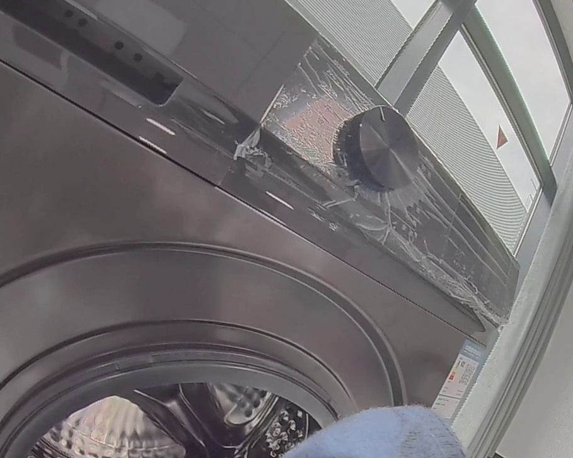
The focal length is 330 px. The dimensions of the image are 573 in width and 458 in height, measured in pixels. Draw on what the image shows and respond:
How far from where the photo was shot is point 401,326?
0.27 metres

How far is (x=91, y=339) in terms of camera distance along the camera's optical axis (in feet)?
0.58

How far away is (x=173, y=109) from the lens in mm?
173

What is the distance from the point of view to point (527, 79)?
4.863 ft

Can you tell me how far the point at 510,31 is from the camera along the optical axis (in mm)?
1333

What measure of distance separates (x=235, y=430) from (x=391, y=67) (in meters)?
1.24

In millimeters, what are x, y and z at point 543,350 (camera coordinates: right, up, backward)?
(1778, -826, -1704)

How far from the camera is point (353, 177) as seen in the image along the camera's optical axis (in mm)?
216

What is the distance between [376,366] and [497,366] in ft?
5.84

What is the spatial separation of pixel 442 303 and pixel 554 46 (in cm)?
232.8

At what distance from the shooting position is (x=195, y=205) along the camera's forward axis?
187mm

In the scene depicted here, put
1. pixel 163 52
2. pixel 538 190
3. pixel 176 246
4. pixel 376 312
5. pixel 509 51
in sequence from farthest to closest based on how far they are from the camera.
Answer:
1. pixel 538 190
2. pixel 509 51
3. pixel 376 312
4. pixel 176 246
5. pixel 163 52

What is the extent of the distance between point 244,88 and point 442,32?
1.25 meters

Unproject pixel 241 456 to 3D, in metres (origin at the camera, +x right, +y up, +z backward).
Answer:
(-0.105, -0.407, -0.523)

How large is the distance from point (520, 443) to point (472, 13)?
2634mm

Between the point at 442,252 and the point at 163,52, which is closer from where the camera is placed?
the point at 163,52

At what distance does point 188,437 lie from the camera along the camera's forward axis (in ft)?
1.65

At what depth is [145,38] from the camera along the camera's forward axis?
0.15 m

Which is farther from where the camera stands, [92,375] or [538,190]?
[538,190]

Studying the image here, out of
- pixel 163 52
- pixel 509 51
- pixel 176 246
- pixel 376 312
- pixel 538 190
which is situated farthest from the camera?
pixel 538 190

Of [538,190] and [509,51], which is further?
[538,190]

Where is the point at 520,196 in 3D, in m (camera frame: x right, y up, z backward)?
(1.399, 0.251, -1.672)

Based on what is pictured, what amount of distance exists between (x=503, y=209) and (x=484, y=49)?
0.89 metres
